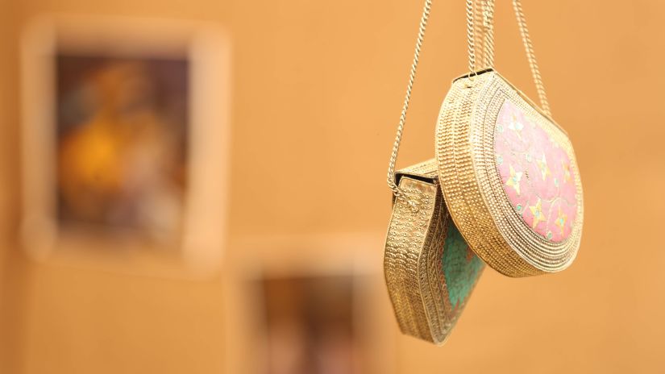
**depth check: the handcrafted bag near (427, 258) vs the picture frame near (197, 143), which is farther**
The picture frame sits farther back.

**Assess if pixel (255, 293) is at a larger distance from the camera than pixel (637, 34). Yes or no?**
Yes.

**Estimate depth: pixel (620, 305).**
Roughly 111.6 cm from the viewpoint.

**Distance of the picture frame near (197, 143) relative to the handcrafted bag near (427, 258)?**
Around 67.4 cm.

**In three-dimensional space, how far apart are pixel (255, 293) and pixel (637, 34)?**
roughly 60.1 cm

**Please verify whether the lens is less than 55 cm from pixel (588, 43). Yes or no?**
No.

